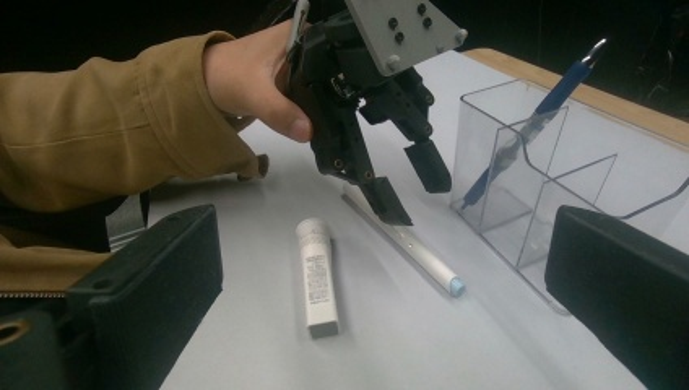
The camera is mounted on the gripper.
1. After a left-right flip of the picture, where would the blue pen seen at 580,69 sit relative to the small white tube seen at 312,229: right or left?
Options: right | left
left
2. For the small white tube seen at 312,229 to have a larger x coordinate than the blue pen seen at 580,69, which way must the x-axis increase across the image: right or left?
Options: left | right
left
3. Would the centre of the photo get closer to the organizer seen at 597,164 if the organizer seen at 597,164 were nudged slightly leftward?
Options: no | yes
yes
